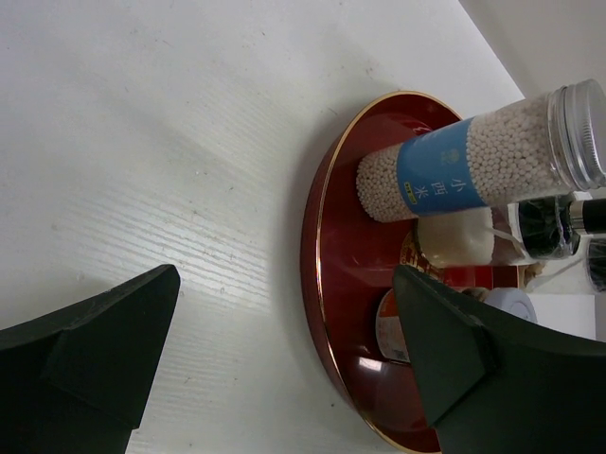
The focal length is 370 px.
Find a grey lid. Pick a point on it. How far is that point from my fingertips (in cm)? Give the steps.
Where the fingertips would meet: pixel (284, 273), depth ≈ 14.9 cm
Grey lid: pixel (583, 96), depth ≈ 18.0 cm
Forward = object depth - fingertip depth = 18.0 - 14.9 = 3.1 cm
Right of the fingertips ≈ 14.7 cm
Down from the fingertips ≈ -8.3 cm
Distance = √(forward² + right² + down²) = √(3.1² + 14.7² + (-8.3)²) = 17.2 cm
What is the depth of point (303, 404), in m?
0.238
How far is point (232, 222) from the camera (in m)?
0.219
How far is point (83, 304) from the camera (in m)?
0.102
